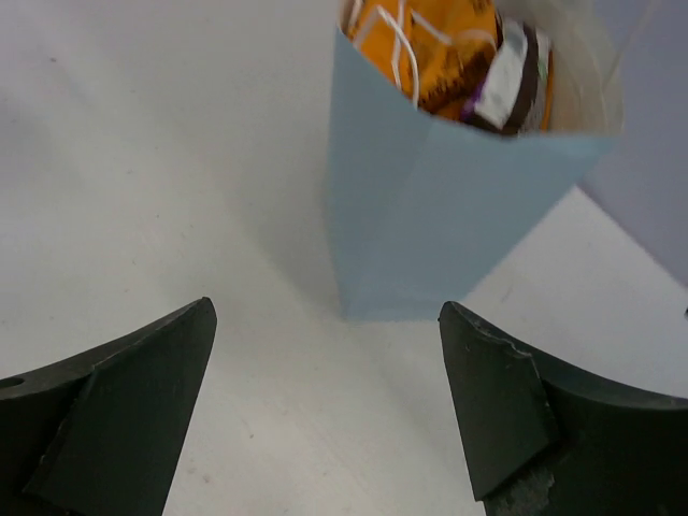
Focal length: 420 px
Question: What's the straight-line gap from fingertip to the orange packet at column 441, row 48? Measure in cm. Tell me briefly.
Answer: 22.4 cm from the fingertips.

